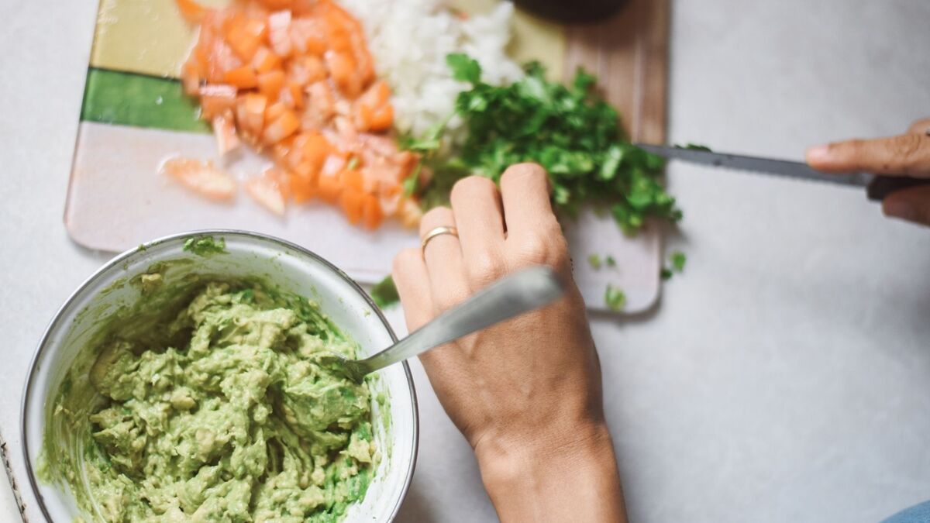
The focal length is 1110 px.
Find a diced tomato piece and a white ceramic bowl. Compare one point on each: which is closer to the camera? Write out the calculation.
Diced tomato piece: at (201, 178), depth ~ 54.5 cm
White ceramic bowl: at (229, 264), depth ~ 47.2 cm
Comparison: 47.2 < 54.5
Closer to the camera: white ceramic bowl
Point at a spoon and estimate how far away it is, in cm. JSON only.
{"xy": [460, 320], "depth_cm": 39.9}
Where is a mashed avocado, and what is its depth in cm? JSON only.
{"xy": [214, 412], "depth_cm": 46.3}
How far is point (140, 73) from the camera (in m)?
0.543
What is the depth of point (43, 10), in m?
0.542
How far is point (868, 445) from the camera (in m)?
0.618
